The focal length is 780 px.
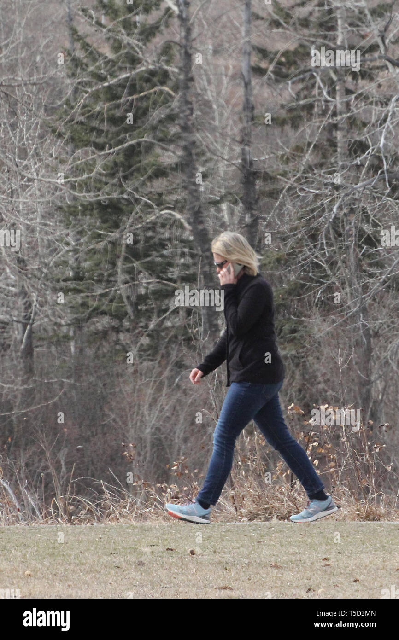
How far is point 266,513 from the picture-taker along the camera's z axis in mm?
6828

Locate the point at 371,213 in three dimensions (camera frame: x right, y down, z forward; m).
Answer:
(3.08, -1.91, 13.98)

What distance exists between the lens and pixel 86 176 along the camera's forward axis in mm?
18547

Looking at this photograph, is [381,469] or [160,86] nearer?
[381,469]

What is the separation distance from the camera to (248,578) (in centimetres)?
419

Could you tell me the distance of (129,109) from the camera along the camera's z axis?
23016mm

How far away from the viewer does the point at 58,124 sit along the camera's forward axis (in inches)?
872

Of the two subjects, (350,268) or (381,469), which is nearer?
(381,469)

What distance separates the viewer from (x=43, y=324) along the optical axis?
25125 mm

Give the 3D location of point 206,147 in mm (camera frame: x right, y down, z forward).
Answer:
(186, -4807, 21641)

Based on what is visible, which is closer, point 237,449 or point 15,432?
point 237,449

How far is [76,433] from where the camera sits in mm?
24719

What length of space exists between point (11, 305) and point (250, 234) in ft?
26.6

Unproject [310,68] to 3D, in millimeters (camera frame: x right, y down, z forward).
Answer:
(2743, -6208, 19203)

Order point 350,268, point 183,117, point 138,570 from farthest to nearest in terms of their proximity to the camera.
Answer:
point 183,117 → point 350,268 → point 138,570

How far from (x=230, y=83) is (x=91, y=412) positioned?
1127 cm

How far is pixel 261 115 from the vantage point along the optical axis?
20656 mm

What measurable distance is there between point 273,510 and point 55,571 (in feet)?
9.27

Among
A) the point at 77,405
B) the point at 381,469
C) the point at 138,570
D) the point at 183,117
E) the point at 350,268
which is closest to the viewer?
the point at 138,570

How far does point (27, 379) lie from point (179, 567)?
21594 millimetres

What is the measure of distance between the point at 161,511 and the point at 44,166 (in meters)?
15.9

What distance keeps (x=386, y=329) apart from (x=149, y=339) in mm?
7428

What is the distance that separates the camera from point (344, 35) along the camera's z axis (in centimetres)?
1861
